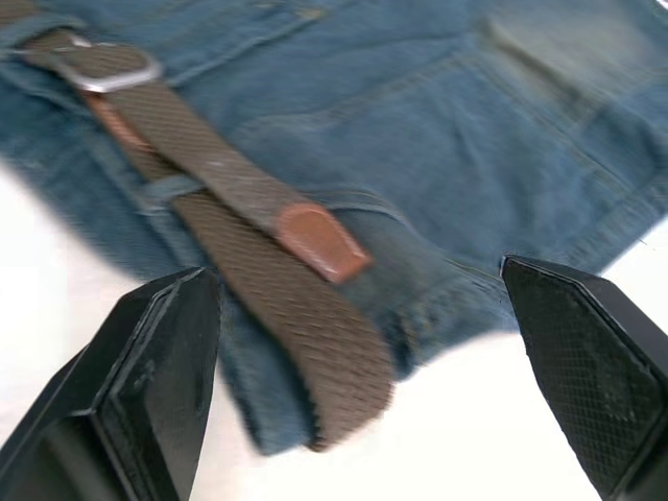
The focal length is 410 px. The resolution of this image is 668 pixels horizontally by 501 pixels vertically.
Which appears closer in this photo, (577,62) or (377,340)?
(377,340)

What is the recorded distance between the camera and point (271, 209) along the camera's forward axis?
0.170m

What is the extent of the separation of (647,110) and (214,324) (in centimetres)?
33.9

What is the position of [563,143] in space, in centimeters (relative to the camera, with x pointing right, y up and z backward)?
(14.5, 6.6, -25.6)

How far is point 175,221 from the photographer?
0.174 m

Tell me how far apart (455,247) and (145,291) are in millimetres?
155

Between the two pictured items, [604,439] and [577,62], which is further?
[577,62]

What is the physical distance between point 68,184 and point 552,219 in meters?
0.242

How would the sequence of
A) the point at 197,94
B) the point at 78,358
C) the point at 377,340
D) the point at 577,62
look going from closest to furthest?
the point at 78,358 < the point at 377,340 < the point at 197,94 < the point at 577,62

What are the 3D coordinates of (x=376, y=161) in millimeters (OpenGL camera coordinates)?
(24, 48, -227)

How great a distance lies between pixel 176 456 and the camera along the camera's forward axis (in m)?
0.066

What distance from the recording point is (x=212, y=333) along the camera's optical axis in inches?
3.60

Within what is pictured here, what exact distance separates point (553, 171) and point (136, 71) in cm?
23.6

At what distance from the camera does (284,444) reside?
0.133 meters

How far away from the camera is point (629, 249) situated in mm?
219

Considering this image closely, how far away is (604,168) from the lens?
0.816ft

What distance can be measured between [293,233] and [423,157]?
0.351 feet

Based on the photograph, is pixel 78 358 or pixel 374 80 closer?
pixel 78 358

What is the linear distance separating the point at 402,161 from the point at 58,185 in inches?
6.70

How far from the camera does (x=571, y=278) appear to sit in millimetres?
76

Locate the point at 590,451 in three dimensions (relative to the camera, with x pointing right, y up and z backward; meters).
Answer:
(0.044, -0.035, -0.069)

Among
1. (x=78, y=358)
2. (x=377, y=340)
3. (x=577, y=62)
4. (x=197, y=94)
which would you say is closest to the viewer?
(x=78, y=358)

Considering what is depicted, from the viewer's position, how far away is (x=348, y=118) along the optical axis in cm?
24.3
